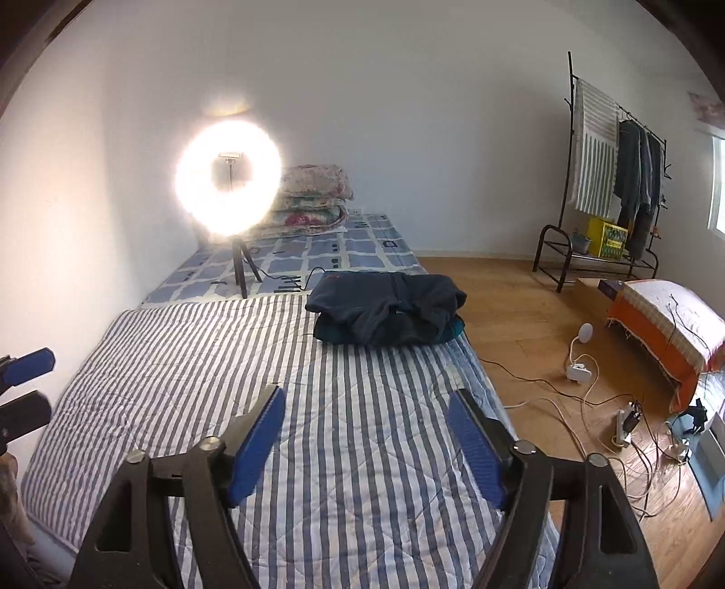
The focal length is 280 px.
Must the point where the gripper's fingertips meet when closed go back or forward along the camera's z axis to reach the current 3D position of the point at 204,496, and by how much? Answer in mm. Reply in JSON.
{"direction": "back", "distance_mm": 73}

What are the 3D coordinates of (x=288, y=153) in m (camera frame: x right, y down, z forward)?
(-0.452, -1.022, 1.537)

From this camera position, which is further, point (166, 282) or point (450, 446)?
point (166, 282)

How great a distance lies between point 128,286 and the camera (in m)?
0.782

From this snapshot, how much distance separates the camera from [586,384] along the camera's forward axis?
2.884ft

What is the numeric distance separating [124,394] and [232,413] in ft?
0.926

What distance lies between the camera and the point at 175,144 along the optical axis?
0.932 meters

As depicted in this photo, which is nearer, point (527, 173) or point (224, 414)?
point (224, 414)

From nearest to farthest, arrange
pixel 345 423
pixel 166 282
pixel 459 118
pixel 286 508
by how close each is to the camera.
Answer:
pixel 286 508
pixel 345 423
pixel 166 282
pixel 459 118

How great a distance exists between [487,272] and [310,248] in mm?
1223

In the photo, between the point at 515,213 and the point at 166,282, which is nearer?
the point at 166,282

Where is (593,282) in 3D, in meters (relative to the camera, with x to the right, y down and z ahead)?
(1.533, -0.216, 1.374)

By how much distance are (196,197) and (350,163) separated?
3.798 ft

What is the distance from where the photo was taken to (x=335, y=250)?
111.5 cm

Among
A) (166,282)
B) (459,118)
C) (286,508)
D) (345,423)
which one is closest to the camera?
(286,508)

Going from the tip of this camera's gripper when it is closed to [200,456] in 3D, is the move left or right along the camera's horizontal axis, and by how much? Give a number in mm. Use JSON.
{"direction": "left", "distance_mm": 51}

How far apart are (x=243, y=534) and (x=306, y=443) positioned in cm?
16.4

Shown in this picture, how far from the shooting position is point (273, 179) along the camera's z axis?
29.66 inches

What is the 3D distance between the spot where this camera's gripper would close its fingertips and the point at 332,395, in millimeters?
332

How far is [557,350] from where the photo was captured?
1.068 m

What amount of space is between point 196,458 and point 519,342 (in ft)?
4.322

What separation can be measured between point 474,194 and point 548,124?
88.4cm

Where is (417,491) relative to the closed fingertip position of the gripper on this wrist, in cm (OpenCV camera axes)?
(7.1, 18.5, 17.0)

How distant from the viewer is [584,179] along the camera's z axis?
4.120 ft

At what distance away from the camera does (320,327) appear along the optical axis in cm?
58.1

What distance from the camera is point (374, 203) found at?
68.54 inches

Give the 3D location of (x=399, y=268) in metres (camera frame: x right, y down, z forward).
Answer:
(0.136, -0.160, 0.955)
